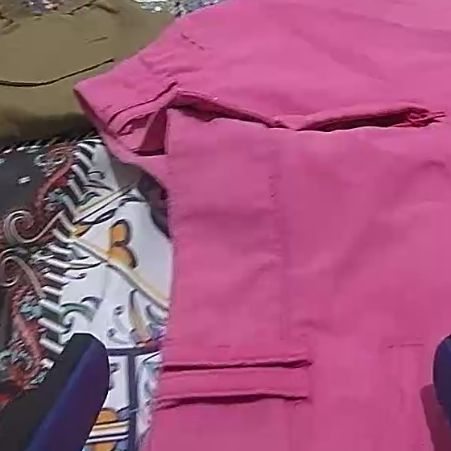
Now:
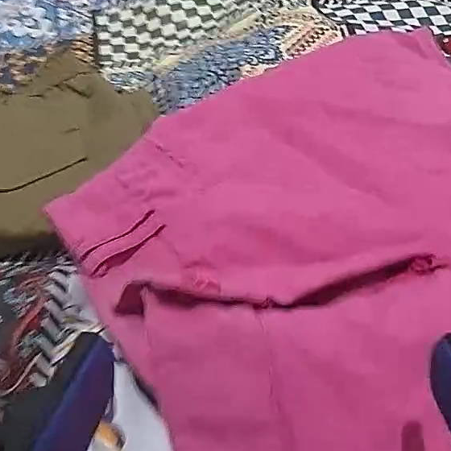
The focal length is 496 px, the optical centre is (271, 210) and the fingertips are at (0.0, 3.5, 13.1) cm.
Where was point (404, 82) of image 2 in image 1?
out of view
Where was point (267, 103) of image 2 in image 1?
[281, 7]
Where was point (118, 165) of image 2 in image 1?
[144, 52]
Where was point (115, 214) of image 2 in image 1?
[139, 89]
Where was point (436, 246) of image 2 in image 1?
[430, 109]
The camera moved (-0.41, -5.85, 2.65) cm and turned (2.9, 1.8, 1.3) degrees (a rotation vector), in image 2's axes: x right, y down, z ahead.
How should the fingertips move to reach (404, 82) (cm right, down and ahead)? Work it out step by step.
Same point in image 1: out of view, so can't triangulate
Depth by eye ≈ 32.3 cm
Right of the camera ≈ 9.1 cm
Down from the camera ≈ -8.8 cm
Offset = (right, down, depth) − fingertips = (9.1, -8.8, 32.3) − (0.0, 3.5, 13.1) = (9.1, -12.3, 19.2) cm
Would the fingertips close on that exact spot? no
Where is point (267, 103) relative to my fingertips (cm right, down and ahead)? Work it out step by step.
Same point in image 1: (281, 7)
Lens distortion: too large to triangulate
Depth by eye ≈ 30.1 cm
Right of the camera = (x − centre x) × depth / focal length = (267 − 271) × 30.1 / 496 = -0.2 cm
Down from the camera = (y − centre y) × depth / focal length = (103 − 210) × 30.1 / 496 = -6.5 cm
Offset = (right, down, depth) − fingertips = (-0.2, -6.5, 30.1) − (0.0, 3.5, 13.1) = (-0.2, -10.0, 17.0) cm
Would the fingertips close on that exact spot? no
